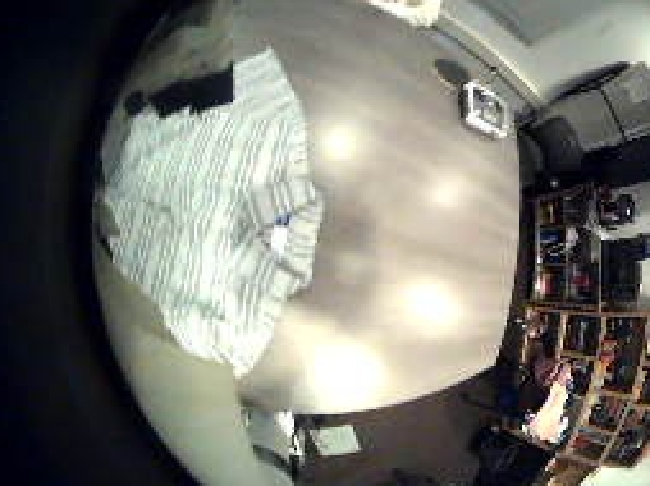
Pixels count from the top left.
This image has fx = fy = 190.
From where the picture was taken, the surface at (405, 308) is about 0.337 m away.
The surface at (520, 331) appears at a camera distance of 1.120 m.
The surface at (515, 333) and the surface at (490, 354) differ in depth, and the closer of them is the surface at (490, 354).
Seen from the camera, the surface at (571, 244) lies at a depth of 0.690 m.
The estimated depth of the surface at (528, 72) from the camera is 0.605 m.
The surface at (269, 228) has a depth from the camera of 0.344 m.
